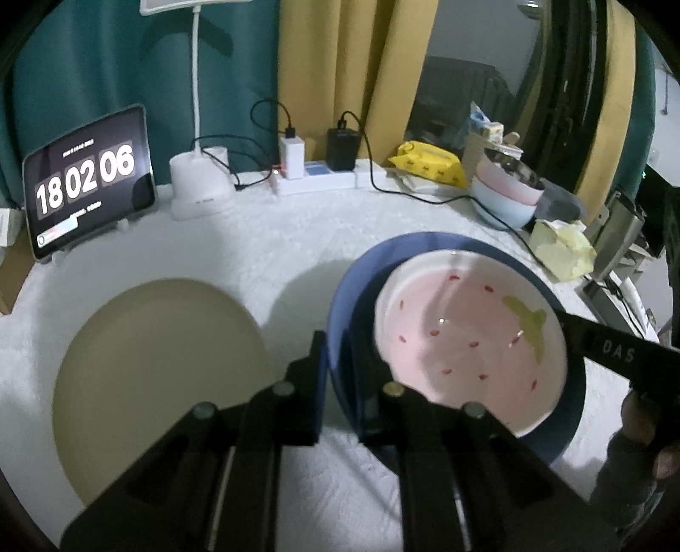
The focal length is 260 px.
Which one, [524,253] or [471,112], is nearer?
[524,253]

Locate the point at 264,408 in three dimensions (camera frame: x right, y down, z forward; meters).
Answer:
(-0.022, 0.040, 0.068)

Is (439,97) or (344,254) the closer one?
(344,254)

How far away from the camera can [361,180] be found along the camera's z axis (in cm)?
40.6

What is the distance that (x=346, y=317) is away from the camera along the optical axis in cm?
13.1

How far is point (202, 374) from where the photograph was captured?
15.8 centimetres

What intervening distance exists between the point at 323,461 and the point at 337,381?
0.269 feet

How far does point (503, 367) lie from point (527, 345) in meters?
0.022

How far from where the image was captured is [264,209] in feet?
1.112

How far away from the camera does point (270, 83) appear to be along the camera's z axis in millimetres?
346

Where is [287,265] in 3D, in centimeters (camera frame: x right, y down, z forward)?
(-5.2, -0.9, 26.4)

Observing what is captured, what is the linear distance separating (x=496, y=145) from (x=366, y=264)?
0.431 meters

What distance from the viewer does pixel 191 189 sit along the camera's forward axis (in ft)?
1.049

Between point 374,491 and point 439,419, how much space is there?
0.358 ft

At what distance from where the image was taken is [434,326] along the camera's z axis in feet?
0.562

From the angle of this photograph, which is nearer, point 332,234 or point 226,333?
point 226,333

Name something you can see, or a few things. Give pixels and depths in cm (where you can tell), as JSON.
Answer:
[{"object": "dark blue plate", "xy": [361, 272], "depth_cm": 14.8}, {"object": "pink strawberry-patterned plate", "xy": [468, 331], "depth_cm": 16.7}, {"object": "tablet clock", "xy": [89, 178]}, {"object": "power strip", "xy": [319, 178], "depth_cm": 37.9}, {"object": "beige plate", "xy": [157, 374], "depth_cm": 15.3}]

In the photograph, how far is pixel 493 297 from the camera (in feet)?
0.522
